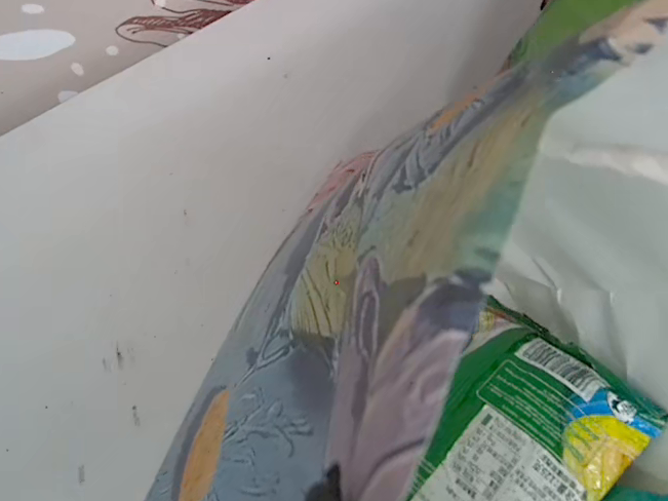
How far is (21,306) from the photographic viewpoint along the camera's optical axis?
47.8 cm

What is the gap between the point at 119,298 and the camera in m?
0.456

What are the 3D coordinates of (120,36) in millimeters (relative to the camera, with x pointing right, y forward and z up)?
(-169, 531, 159)

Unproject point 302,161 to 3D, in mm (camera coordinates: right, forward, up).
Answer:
(-20, 452, 57)

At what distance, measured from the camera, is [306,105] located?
469 millimetres

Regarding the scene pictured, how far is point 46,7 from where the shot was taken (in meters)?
0.493

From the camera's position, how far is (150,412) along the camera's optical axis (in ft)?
1.378

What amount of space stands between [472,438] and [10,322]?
33.2cm

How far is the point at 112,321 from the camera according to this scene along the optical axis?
1.478 feet

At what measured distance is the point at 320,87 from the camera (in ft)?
1.542

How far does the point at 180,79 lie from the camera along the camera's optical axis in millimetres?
515

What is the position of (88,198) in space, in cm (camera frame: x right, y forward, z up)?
(-17.4, 49.6, 3.7)

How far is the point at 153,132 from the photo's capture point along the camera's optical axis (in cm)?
50.2
